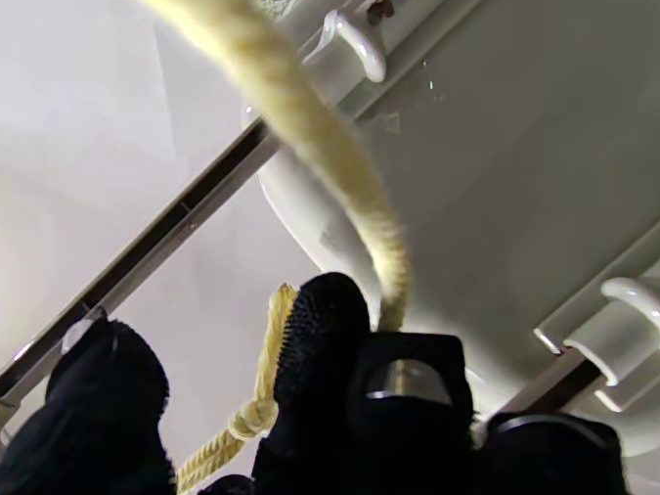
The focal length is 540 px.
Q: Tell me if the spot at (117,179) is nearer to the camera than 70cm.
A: yes
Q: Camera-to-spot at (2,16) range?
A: around 42cm
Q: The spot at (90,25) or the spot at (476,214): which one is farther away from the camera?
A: the spot at (90,25)
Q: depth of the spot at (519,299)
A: around 13cm
